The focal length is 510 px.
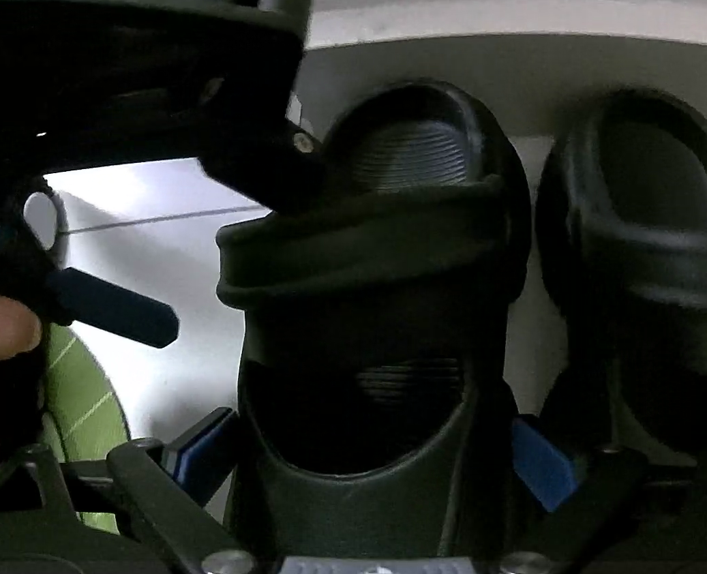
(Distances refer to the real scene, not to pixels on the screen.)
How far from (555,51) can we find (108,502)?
8.57 inches

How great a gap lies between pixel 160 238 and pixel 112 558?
0.270 m

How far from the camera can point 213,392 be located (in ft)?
0.858

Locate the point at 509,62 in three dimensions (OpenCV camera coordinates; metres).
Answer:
(0.066, -0.097, 0.197)

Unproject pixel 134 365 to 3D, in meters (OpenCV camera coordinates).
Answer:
(-0.128, 0.045, 0.277)

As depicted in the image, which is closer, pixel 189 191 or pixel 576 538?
pixel 576 538

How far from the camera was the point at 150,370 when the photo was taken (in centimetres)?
27.4

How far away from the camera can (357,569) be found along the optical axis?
59 millimetres

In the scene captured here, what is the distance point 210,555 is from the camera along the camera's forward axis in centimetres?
6.2

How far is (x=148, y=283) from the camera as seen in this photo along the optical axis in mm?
294

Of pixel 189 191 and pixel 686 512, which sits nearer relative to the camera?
pixel 686 512

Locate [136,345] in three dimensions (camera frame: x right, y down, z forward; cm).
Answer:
(-12.8, 3.3, 28.0)

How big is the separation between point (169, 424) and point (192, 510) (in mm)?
209

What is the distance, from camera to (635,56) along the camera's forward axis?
179 mm

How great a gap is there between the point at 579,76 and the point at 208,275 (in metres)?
0.220

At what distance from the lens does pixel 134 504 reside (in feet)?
0.235

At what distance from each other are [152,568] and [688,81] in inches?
10.04

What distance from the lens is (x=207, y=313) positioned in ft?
0.909

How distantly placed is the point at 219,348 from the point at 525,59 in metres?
0.208

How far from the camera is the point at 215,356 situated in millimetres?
267

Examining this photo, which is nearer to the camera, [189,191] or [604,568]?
[604,568]
